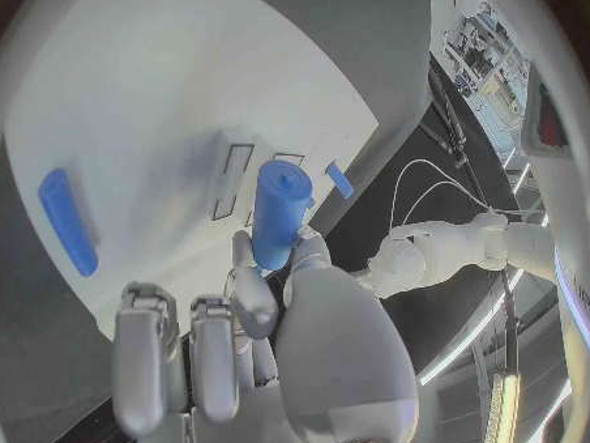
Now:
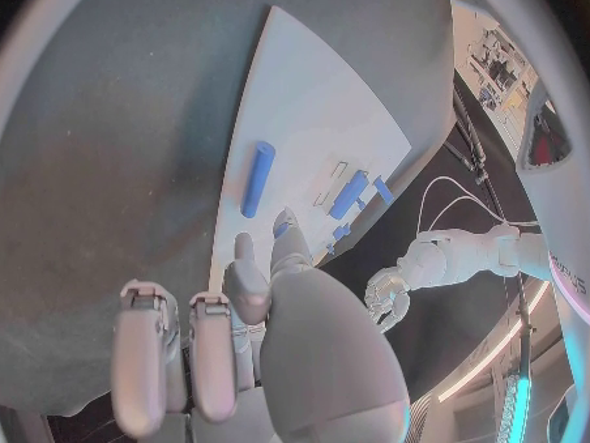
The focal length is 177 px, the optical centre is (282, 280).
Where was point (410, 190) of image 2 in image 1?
[380, 178]
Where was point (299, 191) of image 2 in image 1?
[182, 211]
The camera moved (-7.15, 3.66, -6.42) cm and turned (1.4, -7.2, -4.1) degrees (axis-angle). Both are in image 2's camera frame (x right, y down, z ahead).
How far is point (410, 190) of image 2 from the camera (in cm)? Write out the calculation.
In image 1: (380, 178)
Lens distortion: too large to triangulate
Depth by eye ≈ 59.3 cm
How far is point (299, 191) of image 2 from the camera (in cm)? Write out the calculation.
In image 1: (182, 211)
Lens distortion: too large to triangulate
Depth by eye ≈ 18.1 cm
